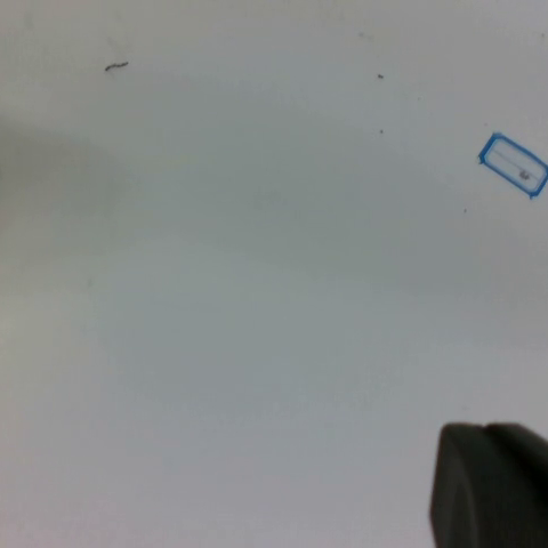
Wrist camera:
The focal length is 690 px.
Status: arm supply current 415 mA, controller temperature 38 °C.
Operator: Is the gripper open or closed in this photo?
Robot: It cannot be determined from this view.
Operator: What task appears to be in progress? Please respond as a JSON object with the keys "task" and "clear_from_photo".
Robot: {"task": null, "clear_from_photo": false}
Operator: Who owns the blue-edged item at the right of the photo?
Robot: The photo does not show this.
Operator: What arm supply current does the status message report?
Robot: 415 mA
